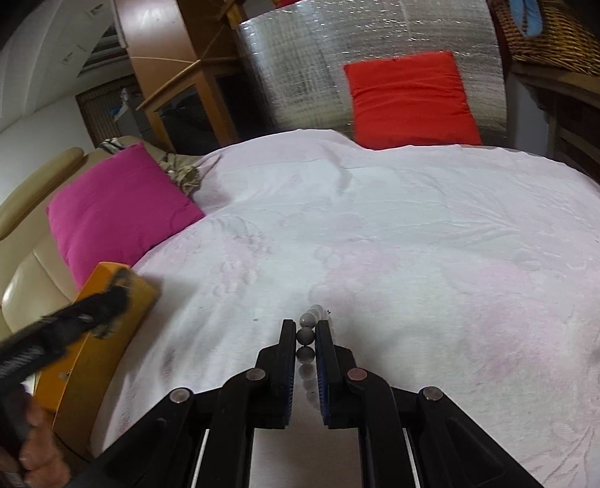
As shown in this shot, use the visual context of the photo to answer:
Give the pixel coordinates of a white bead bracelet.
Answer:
(307, 333)

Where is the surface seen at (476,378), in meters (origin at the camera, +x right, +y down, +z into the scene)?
(0.128, 0.094, 0.122)

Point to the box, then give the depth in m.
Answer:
[103,362], 0.220 m

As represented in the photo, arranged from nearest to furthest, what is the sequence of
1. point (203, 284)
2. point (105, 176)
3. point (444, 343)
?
point (444, 343) → point (203, 284) → point (105, 176)

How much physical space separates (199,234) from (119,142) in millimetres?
794

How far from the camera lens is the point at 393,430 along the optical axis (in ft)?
0.143

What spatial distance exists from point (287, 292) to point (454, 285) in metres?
0.171

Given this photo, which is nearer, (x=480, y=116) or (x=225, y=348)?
(x=225, y=348)

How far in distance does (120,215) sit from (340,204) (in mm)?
485

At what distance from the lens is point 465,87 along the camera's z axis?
60.3 cm

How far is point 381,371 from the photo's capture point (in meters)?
0.157

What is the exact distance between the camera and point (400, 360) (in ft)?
0.522

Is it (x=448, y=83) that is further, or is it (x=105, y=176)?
(x=448, y=83)

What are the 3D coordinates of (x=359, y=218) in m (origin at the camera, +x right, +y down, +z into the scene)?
(0.081, -0.036, 0.328)

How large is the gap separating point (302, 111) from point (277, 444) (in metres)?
1.075

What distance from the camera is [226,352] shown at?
0.219 m

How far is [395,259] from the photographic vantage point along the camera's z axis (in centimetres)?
24.1

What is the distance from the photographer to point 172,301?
0.310 m

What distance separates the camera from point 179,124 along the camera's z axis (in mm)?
891
